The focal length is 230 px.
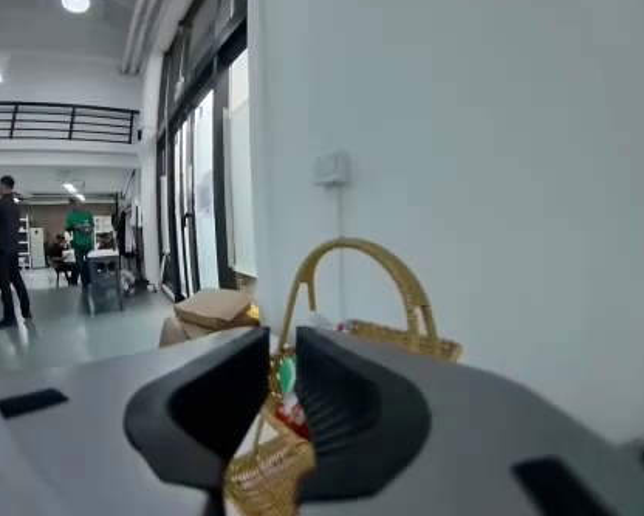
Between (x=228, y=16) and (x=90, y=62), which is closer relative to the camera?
(x=228, y=16)

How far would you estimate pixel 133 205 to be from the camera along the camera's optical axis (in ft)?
10.086

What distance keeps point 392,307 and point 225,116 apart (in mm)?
1866

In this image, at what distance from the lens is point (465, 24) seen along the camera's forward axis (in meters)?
0.302

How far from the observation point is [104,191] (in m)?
3.722

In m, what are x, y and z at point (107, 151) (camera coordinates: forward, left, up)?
(3.142, 4.245, 1.962)

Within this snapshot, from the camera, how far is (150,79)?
9.427 ft

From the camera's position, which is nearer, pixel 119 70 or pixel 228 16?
pixel 228 16

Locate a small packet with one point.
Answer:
(287,380)

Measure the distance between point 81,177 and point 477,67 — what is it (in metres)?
6.392

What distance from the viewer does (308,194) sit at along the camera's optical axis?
667 mm

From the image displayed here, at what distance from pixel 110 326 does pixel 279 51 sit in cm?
315.0

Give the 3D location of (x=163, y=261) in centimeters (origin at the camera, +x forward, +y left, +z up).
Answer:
(348.9, 269.3, -14.8)

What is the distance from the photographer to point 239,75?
1469mm

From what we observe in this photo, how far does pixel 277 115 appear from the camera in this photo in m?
0.690

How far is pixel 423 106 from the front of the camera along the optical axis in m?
0.416

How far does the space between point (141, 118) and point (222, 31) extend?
3.127 meters

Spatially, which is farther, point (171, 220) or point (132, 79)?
point (132, 79)
